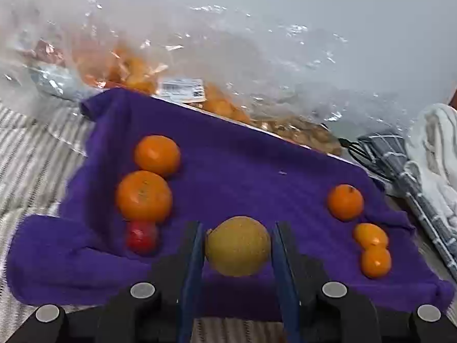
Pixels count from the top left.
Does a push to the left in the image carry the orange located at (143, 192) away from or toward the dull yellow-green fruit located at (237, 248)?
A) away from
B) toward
A
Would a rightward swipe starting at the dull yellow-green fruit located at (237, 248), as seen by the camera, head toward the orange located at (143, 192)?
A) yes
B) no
B
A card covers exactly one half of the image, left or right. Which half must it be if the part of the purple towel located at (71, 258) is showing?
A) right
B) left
A
